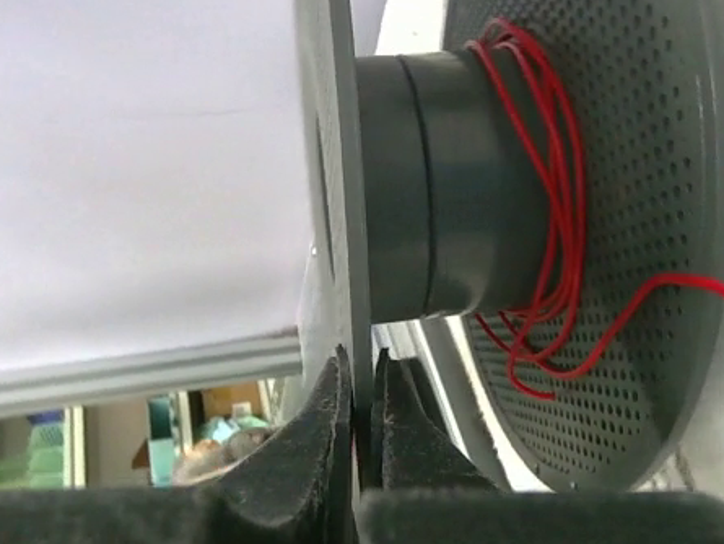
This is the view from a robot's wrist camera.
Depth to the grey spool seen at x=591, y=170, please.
157mm
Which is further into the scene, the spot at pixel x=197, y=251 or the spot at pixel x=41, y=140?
the spot at pixel x=197, y=251
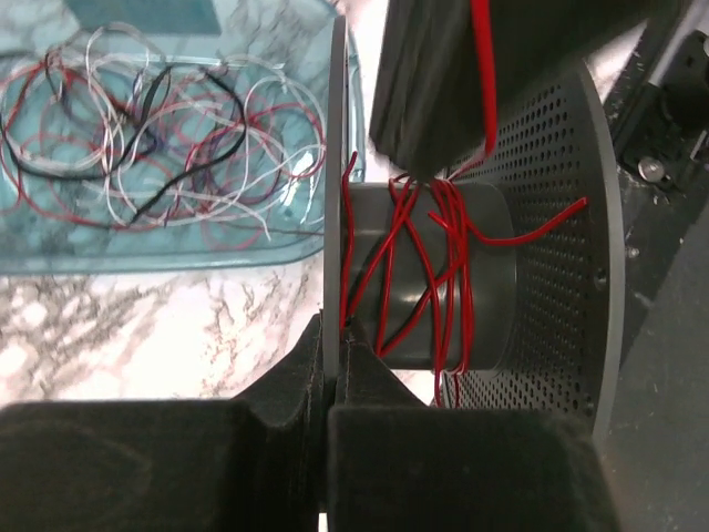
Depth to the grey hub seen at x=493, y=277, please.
156mm
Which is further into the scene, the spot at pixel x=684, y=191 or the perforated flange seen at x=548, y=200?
the spot at pixel x=684, y=191
